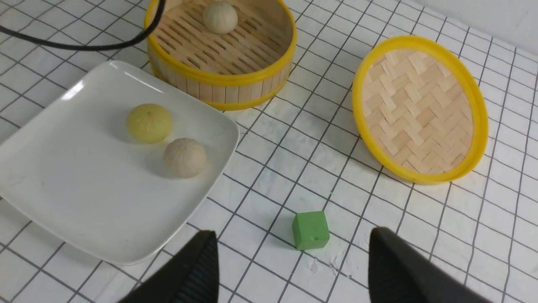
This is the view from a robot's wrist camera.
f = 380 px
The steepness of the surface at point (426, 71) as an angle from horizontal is 29 deg.
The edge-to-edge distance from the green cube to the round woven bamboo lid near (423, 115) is 12.1 cm.
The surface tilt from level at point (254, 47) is 1 deg.
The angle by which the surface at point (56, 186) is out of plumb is 88 deg.
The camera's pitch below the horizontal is 56 deg.
